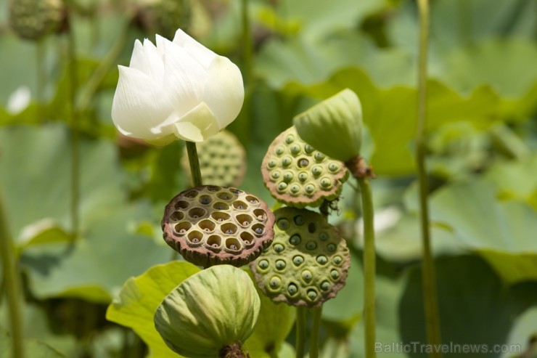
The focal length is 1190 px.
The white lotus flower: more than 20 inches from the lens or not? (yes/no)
Yes.
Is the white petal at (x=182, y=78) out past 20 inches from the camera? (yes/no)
Yes.
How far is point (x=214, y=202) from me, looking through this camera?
41.6 inches.
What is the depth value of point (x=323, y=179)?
43.9 inches.
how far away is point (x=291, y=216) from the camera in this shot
44.3 inches.
